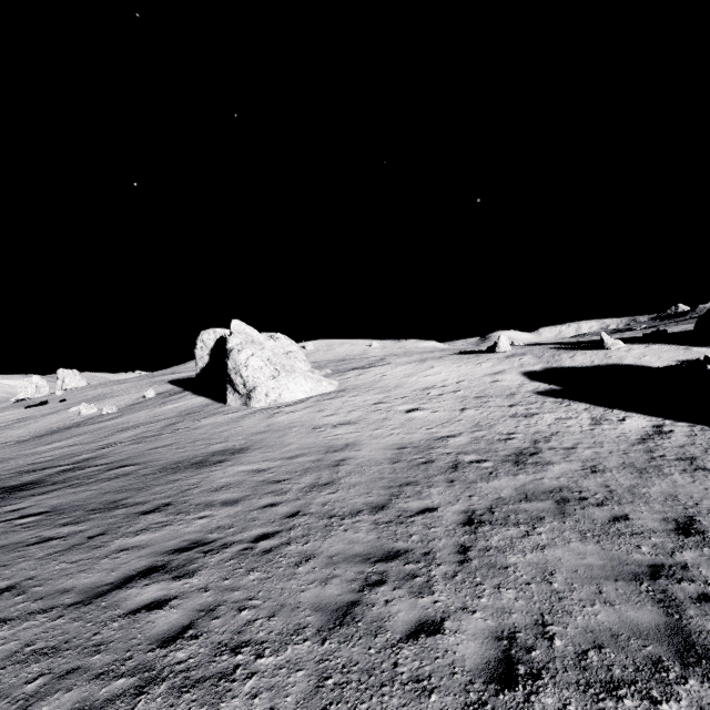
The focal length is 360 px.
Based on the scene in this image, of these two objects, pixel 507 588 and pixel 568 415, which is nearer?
pixel 507 588

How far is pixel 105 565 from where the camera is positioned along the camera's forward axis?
686cm

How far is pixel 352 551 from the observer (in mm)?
6781

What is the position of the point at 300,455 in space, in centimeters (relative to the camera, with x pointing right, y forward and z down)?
(-222, 1434, 406)

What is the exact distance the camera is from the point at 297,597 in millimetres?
5422

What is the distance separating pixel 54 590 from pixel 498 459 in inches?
475

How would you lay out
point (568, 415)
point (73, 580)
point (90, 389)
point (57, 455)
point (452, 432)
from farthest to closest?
point (90, 389), point (57, 455), point (568, 415), point (452, 432), point (73, 580)

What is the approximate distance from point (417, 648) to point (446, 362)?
32.2m

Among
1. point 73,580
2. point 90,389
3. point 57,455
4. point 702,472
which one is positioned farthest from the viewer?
point 90,389

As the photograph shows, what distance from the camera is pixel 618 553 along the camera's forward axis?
6.30 m

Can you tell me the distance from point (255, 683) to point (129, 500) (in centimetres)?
898

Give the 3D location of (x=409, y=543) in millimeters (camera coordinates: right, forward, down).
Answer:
(1087, 7027, 3722)

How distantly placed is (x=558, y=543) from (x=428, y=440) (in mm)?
8814

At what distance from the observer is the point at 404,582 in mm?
5680

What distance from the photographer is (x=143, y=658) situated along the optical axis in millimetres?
4336

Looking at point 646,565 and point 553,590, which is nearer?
point 553,590

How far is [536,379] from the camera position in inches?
1075

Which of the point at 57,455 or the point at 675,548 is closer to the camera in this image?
the point at 675,548

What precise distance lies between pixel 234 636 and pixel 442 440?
39.6 feet

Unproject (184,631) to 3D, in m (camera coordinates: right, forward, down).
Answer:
(-2.29, 4.77, 3.72)

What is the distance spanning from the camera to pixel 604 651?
4086 mm

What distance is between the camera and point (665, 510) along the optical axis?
8.12m

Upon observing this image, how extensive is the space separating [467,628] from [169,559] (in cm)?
559
